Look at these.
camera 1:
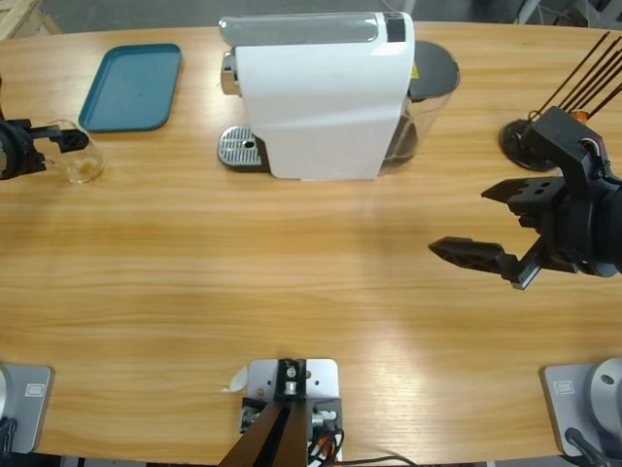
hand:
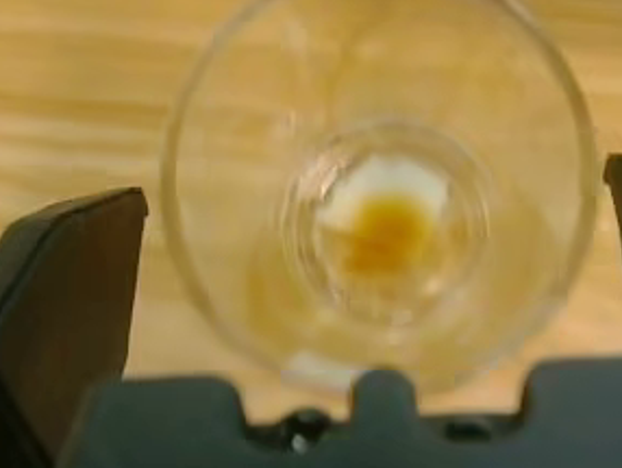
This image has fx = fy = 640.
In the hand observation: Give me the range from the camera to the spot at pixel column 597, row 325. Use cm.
17 cm
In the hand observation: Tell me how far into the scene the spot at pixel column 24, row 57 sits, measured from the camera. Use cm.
21 cm
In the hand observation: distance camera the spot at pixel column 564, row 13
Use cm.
18 cm
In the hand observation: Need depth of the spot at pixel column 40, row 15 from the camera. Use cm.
21 cm
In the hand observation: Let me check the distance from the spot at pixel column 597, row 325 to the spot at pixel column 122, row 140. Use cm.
15 cm
